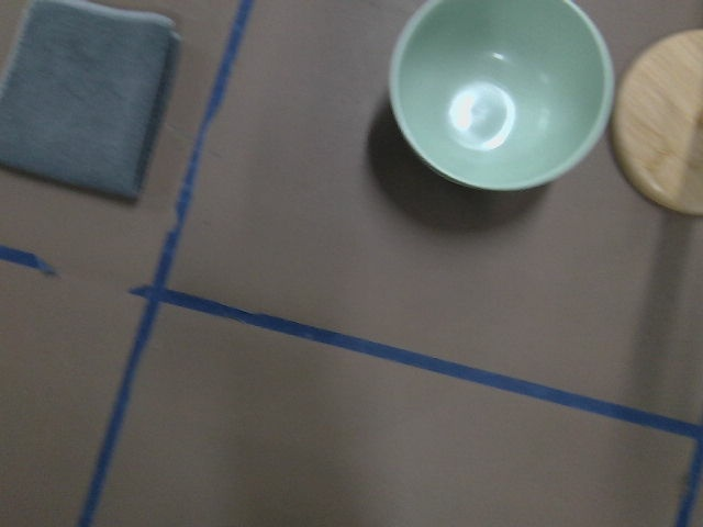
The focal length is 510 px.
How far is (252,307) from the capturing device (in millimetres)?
359

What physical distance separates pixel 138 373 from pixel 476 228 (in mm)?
259

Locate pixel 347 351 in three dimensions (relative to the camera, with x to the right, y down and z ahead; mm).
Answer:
(-4, 64, 358)

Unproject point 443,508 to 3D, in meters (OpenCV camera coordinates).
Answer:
(0.063, 0.172, 0.354)

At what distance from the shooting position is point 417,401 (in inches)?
14.04

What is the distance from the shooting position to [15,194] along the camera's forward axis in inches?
14.13

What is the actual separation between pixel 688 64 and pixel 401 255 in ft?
0.803

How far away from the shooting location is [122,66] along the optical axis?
35.2cm

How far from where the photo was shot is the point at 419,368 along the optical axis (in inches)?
14.07

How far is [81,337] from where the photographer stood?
356mm

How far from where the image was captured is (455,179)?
1.045 ft

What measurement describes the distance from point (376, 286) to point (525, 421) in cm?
14.1

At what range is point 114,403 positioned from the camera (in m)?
0.355

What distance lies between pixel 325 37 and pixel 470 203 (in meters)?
0.159

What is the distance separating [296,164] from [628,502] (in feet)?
1.094

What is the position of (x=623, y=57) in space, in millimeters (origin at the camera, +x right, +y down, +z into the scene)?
(196, -148, 367)

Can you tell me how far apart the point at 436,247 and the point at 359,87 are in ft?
0.419

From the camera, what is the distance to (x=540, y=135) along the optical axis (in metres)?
0.347
